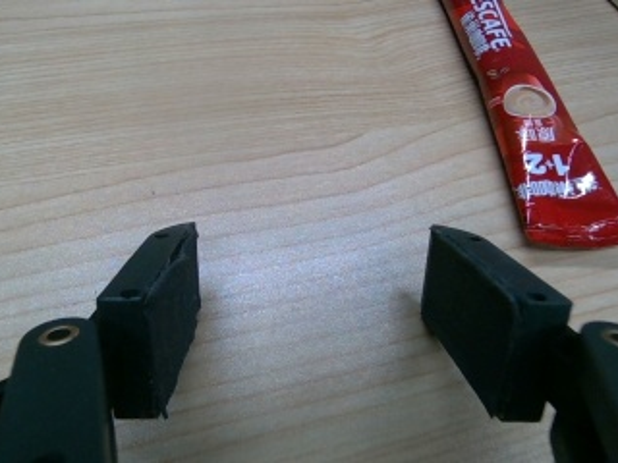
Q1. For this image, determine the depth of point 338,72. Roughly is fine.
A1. around 154 mm

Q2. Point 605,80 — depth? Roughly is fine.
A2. around 164 mm

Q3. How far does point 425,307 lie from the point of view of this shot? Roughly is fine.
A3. around 105 mm

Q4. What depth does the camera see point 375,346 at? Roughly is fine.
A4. around 104 mm

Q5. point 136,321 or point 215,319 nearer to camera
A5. point 136,321

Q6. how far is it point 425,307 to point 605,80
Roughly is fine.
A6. around 124 mm

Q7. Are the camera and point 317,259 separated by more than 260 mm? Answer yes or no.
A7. no

